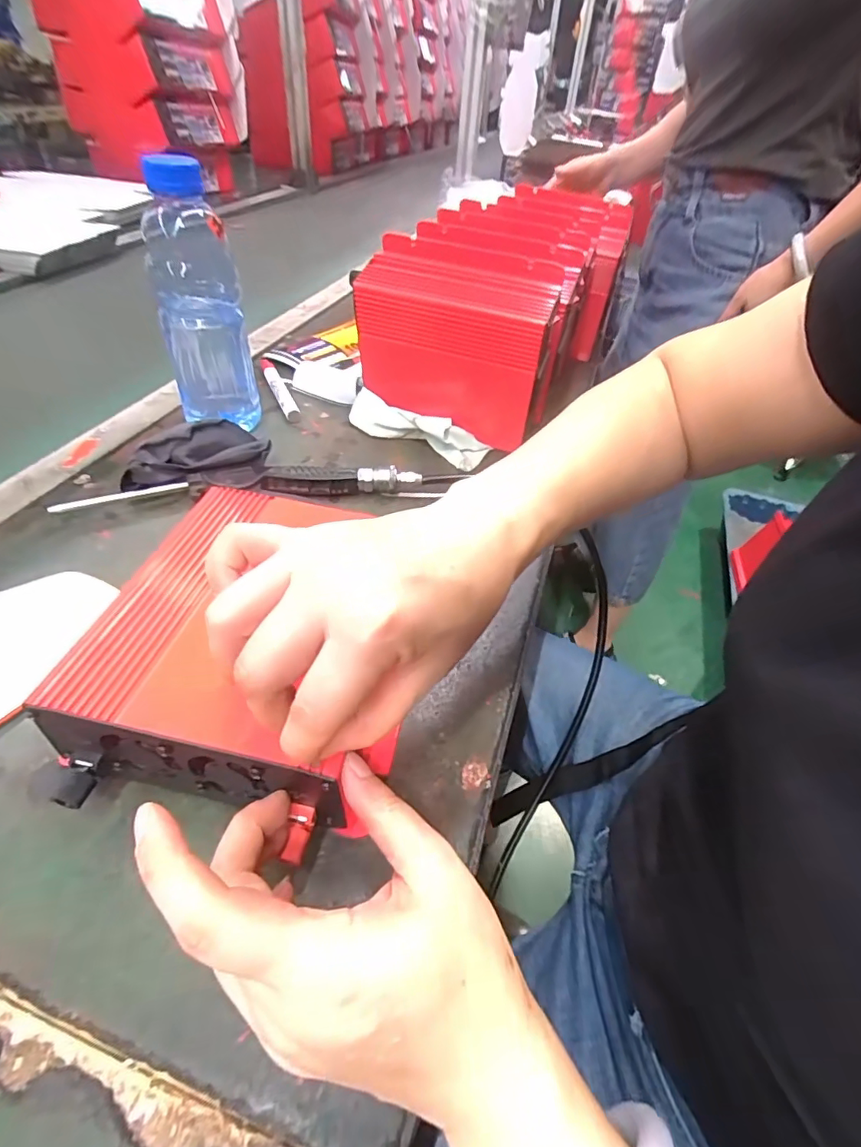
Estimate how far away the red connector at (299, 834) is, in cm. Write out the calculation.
Opposite edges: (304, 804), (291, 864)
Physical span across the line of sight ≈ 2.7 cm
Span in pixels = √((304 - 291)² + (864 - 804)²) = 61 px
Focal length ≈ 520 px
Depth = focal length · physical span / span in pixels = 520 · 2.7 / 61 = 23.0 cm
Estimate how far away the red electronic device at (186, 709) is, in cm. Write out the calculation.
Opposite edges: (230, 488), (230, 804)
Physical span across the line of sight ≈ 17.0 cm
Span in pixels = 804 - 488 = 316 px
Depth = focal length · physical span / span in pixels = 520 · 17.0 / 316 = 28.0 cm
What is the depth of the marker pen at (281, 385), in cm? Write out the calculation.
Opposite edges: (263, 357), (295, 421)
Physical span across the line of sight ≈ 8.0 cm
Span in pixels = √((295 - 263)² + (421 - 357)²) = 72 px
Depth = focal length · physical span / span in pixels = 520 · 8.0 / 72 = 57.8 cm
